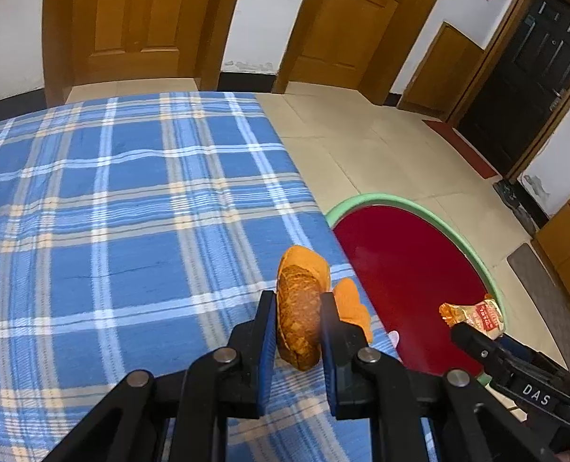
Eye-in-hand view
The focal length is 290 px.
> the surface at x=166, y=87 or the surface at x=260, y=283 nearer to camera
the surface at x=260, y=283
> Report the point-to-point distance between the surface at x=439, y=137 and the surface at x=439, y=15. Round it.
Approximately 1.0m.
> Compared to the surface at x=265, y=417, how much farther from the lens is the surface at x=185, y=26? Round it.
Depth difference is 1.1m.
> Would you say the surface at x=439, y=15 or the surface at x=439, y=137 is farther from the camera?
The surface at x=439, y=137 sits farther back.
